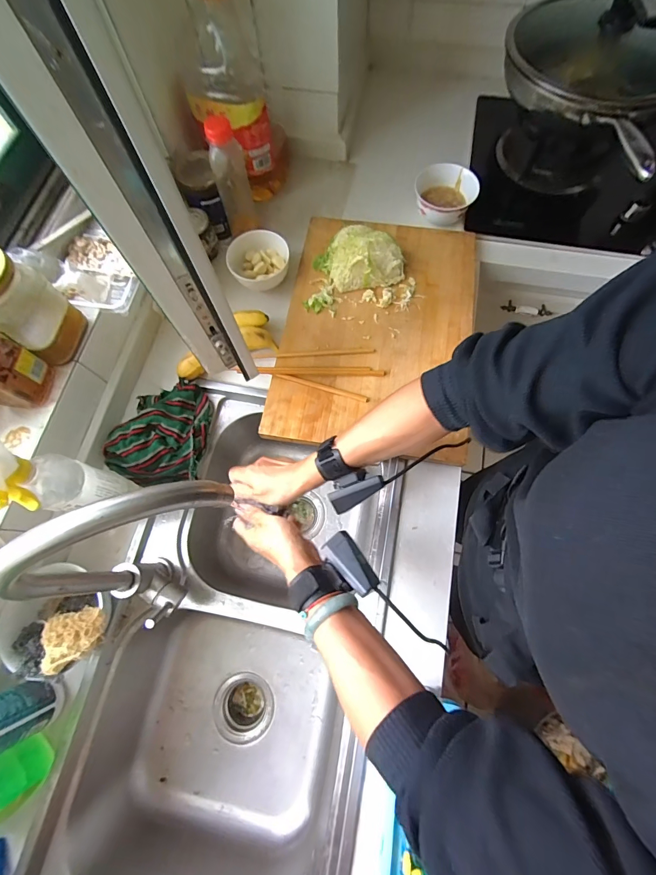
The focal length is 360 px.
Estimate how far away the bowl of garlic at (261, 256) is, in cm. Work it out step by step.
Opposite edges: (225, 260), (289, 260)
Actual size ≈ 12.4 cm
Apparent size = 289 - 225 = 64 px
Depth = focal length × actual size / apparent size = 360 × 12.4 / 64 = 69.8 cm
